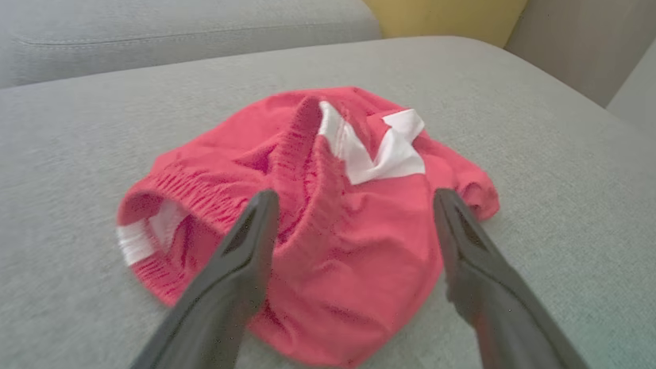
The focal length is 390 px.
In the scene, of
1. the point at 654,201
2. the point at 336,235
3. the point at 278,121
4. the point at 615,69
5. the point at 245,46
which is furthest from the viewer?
the point at 615,69

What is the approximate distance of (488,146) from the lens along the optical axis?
1.122 feet

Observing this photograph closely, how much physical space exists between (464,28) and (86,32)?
0.609m

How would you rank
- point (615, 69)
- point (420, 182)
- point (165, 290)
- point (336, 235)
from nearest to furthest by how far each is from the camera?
1. point (336, 235)
2. point (165, 290)
3. point (420, 182)
4. point (615, 69)

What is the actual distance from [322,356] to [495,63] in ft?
1.608

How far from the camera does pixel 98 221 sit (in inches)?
8.94

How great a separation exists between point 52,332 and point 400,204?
0.172 m

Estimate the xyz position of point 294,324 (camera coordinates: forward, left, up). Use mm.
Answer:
(174, 15, -62)

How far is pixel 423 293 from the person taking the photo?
0.632 ft

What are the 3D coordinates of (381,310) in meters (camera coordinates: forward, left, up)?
(0.169, -0.023, -0.055)

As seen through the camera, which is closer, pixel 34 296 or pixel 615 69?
pixel 34 296

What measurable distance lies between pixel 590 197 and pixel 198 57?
0.490 metres

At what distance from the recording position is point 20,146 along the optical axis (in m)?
0.270

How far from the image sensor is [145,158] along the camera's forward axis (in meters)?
0.272

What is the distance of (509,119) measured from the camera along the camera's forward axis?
38.8 cm

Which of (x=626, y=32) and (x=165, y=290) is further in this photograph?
(x=626, y=32)

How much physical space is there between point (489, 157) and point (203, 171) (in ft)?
0.794

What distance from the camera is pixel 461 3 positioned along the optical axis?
2.193 ft

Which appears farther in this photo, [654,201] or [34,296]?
[654,201]

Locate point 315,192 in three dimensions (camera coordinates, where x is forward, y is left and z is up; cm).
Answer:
(16.0, 0.5, -0.3)

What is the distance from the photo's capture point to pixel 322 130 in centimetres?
17.6

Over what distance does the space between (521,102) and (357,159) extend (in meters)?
0.317

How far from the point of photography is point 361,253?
17.4 centimetres
